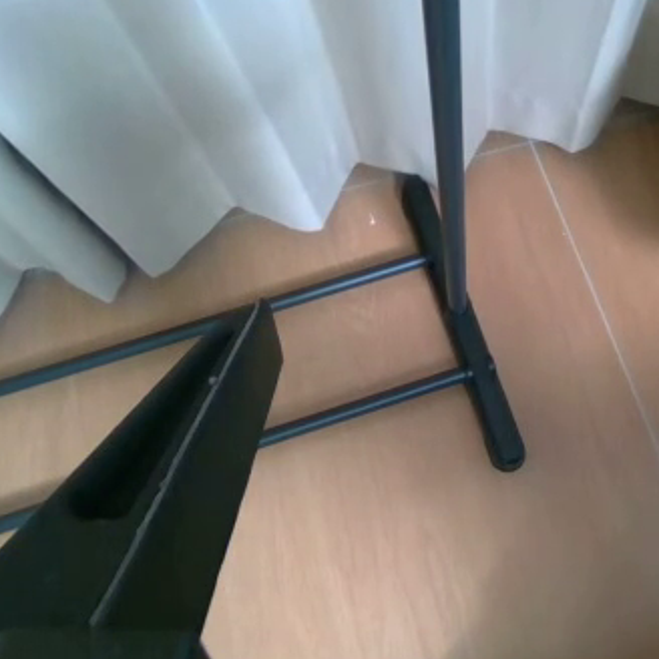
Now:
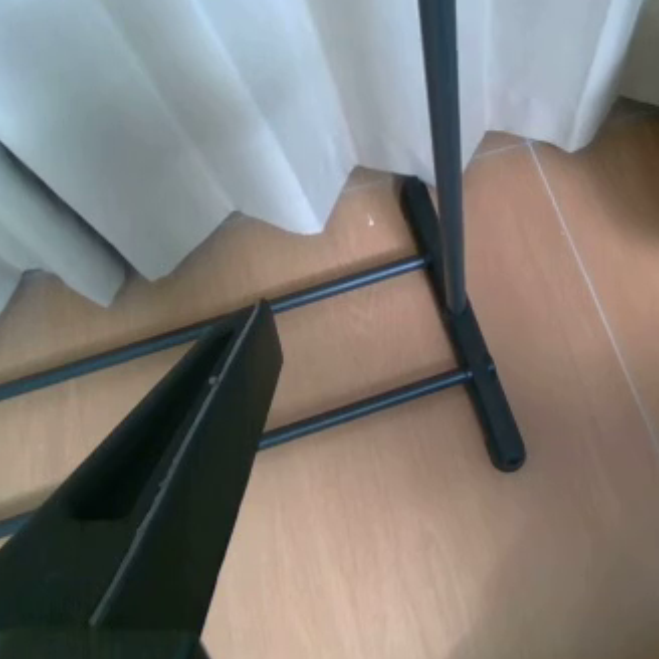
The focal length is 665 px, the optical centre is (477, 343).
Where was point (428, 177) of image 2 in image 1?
[430, 176]
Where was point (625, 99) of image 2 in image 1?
[628, 100]
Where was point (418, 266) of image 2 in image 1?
[419, 264]
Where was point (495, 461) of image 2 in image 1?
[494, 460]
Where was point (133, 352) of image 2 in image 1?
[135, 348]
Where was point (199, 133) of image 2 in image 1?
[202, 130]
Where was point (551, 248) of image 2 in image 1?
[552, 247]
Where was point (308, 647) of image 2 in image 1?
[306, 645]
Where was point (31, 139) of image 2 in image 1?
[33, 134]
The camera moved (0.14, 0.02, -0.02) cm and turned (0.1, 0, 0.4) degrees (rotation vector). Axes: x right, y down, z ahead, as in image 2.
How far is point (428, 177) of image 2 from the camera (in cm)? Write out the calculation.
Match in image 1: (430, 176)
Lens distortion: small
Corrected for the turn = (430, 176) rotated by (-0.1, 0, -0.4) degrees = (429, 178)
Shift in x = 429 − 428 = 1 px, too small to triangulate
Depth by eye ≈ 84.8 cm
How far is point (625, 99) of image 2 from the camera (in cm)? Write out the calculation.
Match in image 1: (628, 100)
Lens distortion: small
Corrected for the turn = (628, 100) rotated by (-0.1, 0, -0.4) degrees = (626, 100)
Shift in x = 626 − 625 = 1 px, too small to triangulate
Depth by eye ≈ 94.2 cm
